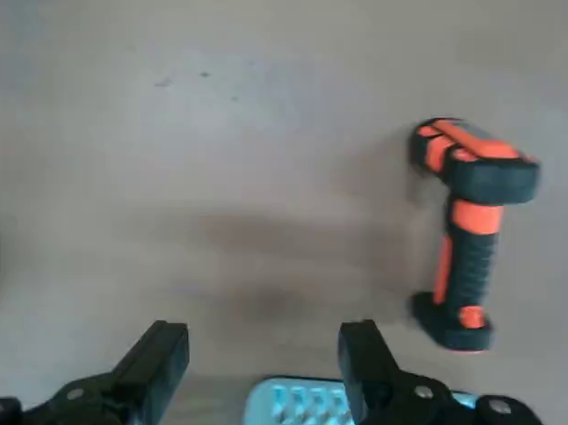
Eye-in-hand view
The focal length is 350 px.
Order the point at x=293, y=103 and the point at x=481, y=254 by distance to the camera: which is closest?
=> The point at x=481, y=254 is nearer.
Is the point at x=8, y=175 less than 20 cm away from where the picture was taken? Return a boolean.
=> false
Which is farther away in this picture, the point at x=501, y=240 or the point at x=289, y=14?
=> The point at x=501, y=240.
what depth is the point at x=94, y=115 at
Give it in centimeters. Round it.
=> Estimated at 29 cm.
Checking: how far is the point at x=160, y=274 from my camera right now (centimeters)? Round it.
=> I'd say 32 cm.
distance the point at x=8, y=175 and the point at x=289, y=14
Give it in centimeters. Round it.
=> Approximately 27 cm.
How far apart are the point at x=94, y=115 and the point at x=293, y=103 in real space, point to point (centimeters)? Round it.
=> Straight line: 17 cm.
